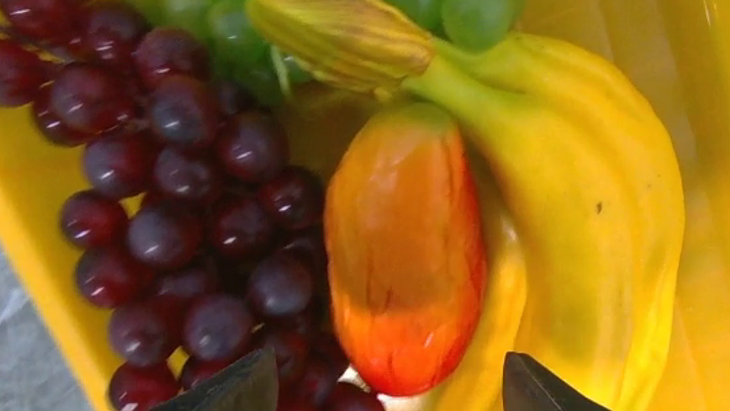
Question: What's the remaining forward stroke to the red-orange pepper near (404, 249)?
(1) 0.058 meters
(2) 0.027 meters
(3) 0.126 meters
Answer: 2

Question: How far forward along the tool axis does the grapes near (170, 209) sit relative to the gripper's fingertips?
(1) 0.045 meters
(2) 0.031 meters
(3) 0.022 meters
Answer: 1

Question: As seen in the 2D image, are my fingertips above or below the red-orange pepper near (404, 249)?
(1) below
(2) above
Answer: 1

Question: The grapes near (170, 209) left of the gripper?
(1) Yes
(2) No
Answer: 1

